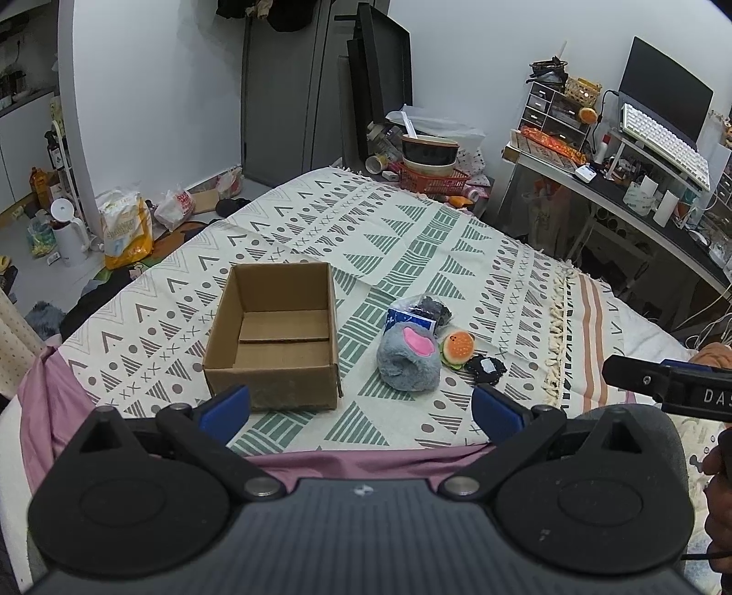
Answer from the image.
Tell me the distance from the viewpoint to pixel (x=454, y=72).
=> Estimated at 39.3 inches.
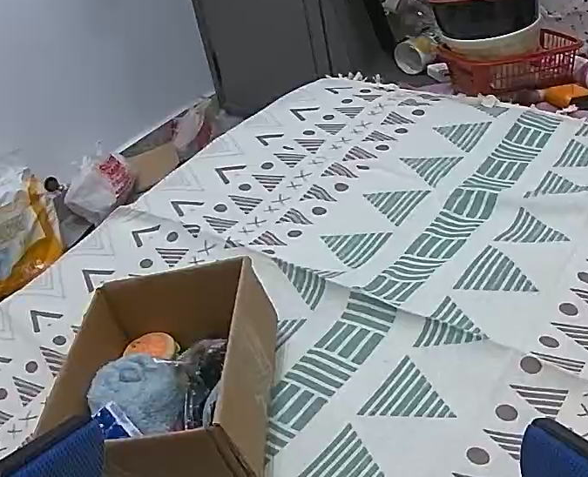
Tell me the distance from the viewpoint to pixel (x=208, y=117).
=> Estimated at 76.1 inches.
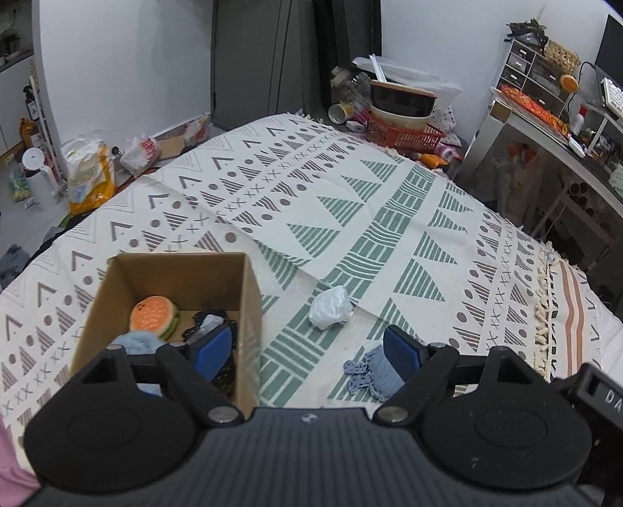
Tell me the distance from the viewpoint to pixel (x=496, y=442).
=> Estimated at 1.7 inches.
